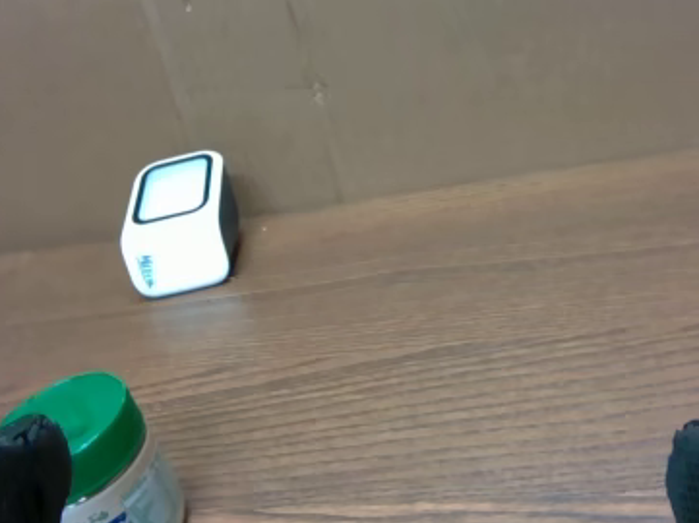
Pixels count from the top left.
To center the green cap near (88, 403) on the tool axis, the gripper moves 134 mm to the left and 130 mm down.
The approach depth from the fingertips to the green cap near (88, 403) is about 158 mm.
